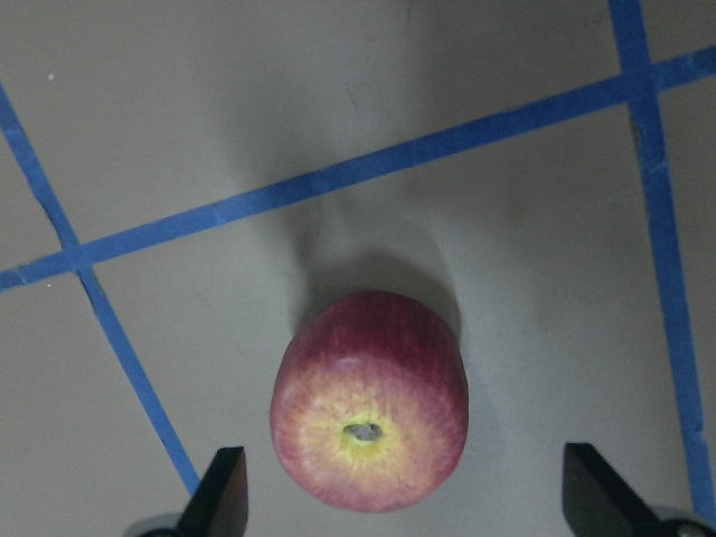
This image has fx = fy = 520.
on the wrist cam picture how far up or down is the apple from where the fingers aim
Reply in plain English.
Answer:
In the gripper's frame, the apple's up/down displacement from the approach line is 1.2 cm up.
what's the side-to-side gap from the fingers to the apple
Reply in plain English.
Answer:
The side-to-side move that centers the gripper on the apple is 1.0 cm to the left.
